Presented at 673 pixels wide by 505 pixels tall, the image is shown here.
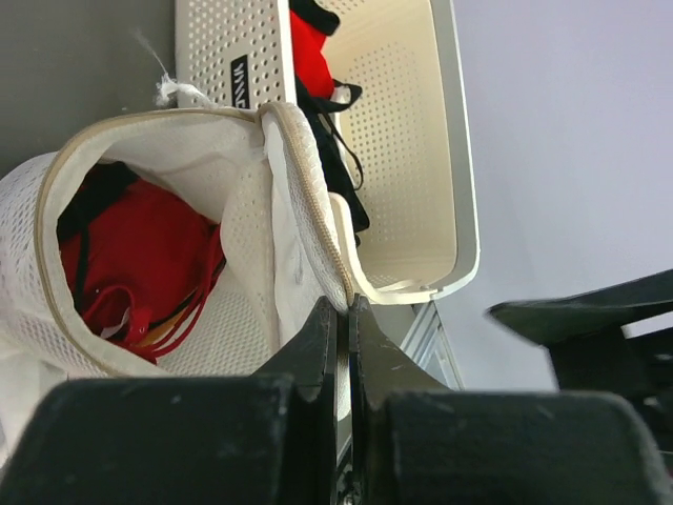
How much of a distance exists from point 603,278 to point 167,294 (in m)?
0.624

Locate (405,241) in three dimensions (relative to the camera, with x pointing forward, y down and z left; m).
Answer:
(0.521, -0.015, -0.080)

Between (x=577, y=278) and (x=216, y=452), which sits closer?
(x=216, y=452)

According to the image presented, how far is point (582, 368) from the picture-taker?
0.806 ft

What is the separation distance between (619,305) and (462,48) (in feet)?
1.505

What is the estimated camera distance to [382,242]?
54.0cm

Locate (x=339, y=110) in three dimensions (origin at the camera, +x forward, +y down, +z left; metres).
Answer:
(0.450, -0.156, 0.003)

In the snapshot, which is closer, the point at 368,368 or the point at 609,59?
the point at 368,368

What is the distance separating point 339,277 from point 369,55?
0.498m

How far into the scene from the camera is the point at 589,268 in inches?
24.70

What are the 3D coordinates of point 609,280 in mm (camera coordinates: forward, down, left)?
(622, 42, -409)

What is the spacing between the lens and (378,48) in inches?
21.03

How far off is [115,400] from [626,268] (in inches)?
28.19

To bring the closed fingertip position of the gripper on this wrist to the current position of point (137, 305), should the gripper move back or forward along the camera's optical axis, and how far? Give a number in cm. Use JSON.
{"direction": "forward", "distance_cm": 12.8}

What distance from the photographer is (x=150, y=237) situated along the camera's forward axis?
274 millimetres

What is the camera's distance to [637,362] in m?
0.230

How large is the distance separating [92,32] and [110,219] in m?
0.185

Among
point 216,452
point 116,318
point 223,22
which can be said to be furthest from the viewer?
point 223,22

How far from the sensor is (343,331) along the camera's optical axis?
0.112 meters

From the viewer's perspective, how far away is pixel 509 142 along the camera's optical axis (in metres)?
0.595

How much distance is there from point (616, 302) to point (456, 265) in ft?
0.798

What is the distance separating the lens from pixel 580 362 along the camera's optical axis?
247 mm

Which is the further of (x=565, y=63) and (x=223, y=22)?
(x=565, y=63)

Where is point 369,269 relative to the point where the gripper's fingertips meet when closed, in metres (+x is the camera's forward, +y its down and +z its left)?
(0.379, 0.002, -0.035)

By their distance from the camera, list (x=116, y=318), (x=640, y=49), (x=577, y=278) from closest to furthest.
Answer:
1. (x=116, y=318)
2. (x=640, y=49)
3. (x=577, y=278)

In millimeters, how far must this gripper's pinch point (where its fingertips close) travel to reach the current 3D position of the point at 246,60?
254

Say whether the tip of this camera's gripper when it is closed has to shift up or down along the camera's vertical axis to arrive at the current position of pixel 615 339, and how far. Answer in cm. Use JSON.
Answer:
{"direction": "down", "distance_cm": 3.2}
